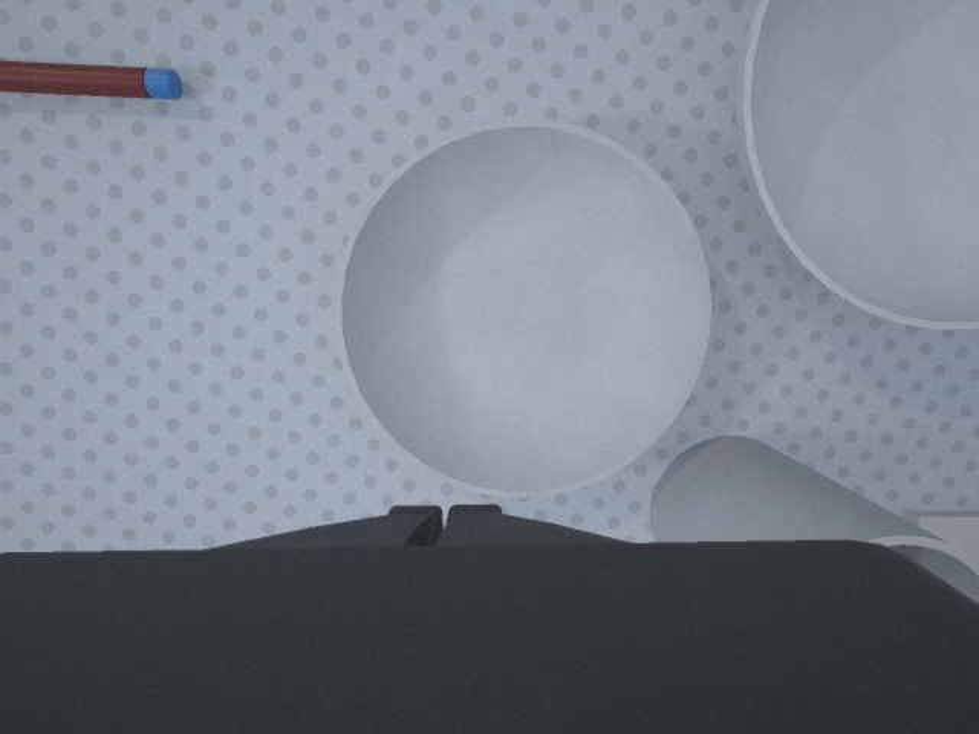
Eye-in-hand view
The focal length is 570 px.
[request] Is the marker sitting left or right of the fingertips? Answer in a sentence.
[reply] That's left.
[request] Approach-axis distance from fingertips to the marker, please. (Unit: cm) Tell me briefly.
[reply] About 15.5 cm.
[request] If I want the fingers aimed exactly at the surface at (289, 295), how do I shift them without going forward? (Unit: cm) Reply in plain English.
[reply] 8.6 cm to the left and 3.9 cm up, then it's aligned.
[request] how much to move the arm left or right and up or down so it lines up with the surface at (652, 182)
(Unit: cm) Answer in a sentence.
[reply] Adjust 7.7 cm to the right and 8.8 cm up.
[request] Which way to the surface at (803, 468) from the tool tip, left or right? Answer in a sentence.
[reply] For the surface at (803, 468), it's right.
